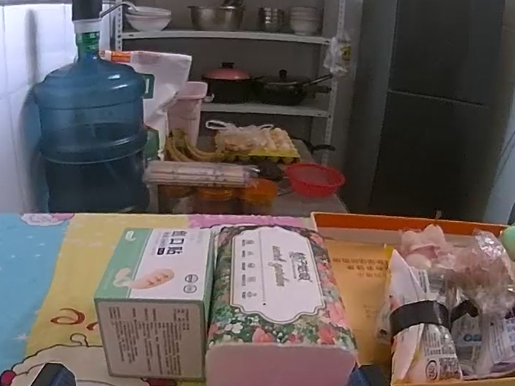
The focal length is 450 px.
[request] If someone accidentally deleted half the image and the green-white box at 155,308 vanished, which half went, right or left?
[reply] left
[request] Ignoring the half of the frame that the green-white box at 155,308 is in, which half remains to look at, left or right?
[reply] right
